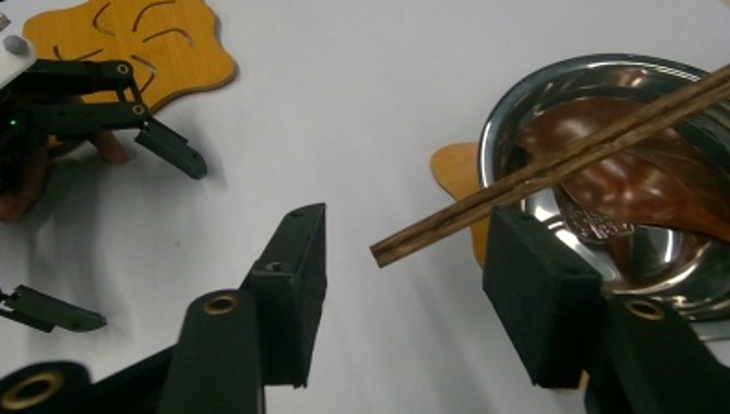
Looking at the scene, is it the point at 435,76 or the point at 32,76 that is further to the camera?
the point at 435,76

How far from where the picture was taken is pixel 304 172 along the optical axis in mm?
244

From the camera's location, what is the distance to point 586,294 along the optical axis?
0.071 metres

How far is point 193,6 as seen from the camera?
0.312 m

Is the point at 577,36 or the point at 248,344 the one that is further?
the point at 577,36

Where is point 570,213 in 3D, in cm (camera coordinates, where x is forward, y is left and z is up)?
(20.9, -10.7, -0.3)

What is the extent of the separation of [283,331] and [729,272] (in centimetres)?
18.6

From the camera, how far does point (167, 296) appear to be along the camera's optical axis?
8.56 inches

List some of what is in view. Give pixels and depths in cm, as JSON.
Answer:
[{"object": "chopsticks", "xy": [573, 161], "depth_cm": 16.8}, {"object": "brown spoon", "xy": [642, 182], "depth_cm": 19.7}, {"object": "bowl", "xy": [531, 85], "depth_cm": 19.5}]

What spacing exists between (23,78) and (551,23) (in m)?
0.315

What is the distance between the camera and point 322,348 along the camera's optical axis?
7.79 inches

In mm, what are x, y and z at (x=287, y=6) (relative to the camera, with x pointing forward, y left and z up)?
(313, 61, 157)

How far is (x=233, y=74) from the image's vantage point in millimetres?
280

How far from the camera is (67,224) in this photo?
0.243 meters

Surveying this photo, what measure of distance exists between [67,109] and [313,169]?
12.7 cm

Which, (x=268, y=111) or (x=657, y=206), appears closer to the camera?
(x=657, y=206)

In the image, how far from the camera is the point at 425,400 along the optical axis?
183mm

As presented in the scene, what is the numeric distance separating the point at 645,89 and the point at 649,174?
42mm
